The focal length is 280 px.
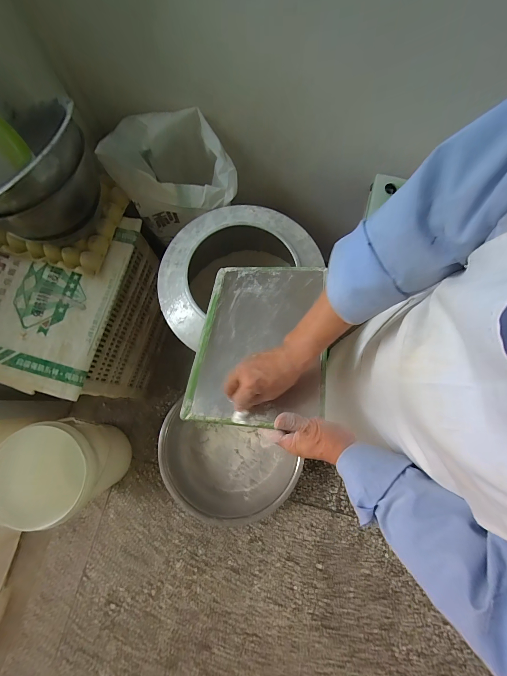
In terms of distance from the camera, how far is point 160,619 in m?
1.031

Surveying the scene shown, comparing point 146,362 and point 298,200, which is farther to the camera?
point 146,362

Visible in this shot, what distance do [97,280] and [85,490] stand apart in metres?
0.645

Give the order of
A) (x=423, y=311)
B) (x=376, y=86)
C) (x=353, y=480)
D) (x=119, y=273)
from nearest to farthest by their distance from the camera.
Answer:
(x=423, y=311) → (x=353, y=480) → (x=376, y=86) → (x=119, y=273)

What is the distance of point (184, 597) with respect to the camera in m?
1.050

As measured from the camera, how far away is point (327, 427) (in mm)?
377

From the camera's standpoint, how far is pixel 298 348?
1.216ft

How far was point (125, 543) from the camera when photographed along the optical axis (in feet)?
3.539

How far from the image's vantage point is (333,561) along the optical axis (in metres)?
1.071

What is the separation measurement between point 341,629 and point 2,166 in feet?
5.653

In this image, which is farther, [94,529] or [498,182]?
[94,529]

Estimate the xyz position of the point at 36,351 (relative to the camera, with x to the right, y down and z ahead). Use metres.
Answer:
(-0.537, 0.038, 0.712)

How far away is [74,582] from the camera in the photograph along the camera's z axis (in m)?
1.067

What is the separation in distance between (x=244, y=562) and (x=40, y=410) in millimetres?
965

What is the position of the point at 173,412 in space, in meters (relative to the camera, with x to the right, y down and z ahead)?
(-0.314, 0.301, 1.109)

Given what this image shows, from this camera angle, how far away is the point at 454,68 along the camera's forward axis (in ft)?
1.487

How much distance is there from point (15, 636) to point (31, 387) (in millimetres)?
1146

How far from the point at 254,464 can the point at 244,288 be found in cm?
91.0

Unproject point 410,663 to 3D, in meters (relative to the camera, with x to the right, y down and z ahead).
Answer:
(0.601, 1.247, 0.963)

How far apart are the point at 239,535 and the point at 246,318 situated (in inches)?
40.47

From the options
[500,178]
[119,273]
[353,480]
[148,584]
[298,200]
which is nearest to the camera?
[500,178]

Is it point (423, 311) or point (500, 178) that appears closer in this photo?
point (500, 178)

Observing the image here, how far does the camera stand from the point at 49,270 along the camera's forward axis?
2.462 feet
